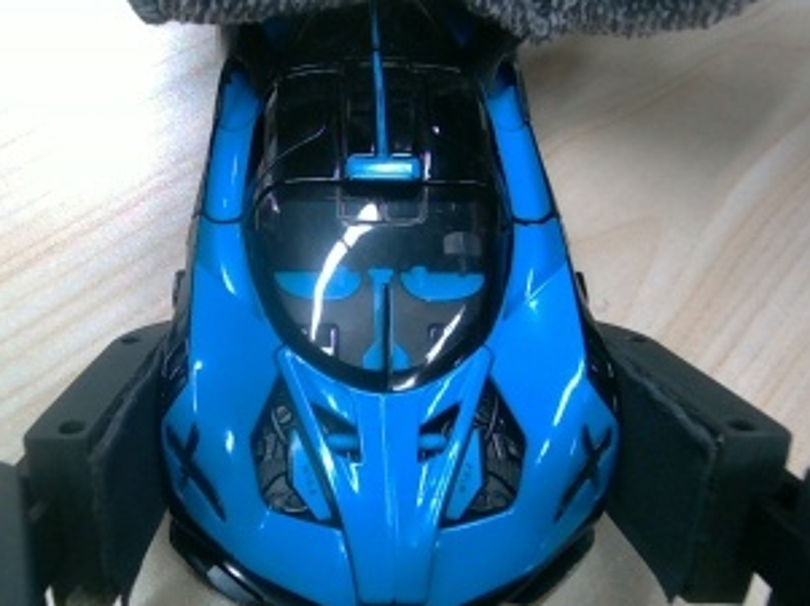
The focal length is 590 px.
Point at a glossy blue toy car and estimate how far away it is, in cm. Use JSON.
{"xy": [388, 421], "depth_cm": 7.4}
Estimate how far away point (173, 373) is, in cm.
7.7
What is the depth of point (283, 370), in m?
0.08
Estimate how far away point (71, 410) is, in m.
0.07
